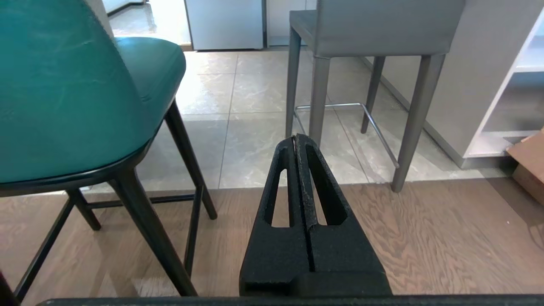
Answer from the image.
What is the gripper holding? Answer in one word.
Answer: Nothing
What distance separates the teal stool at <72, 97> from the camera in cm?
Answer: 28.3 cm
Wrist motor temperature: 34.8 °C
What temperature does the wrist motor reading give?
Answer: 34.8 °C
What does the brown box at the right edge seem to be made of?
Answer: Cardboard
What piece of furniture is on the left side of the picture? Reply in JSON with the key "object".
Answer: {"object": "stool"}
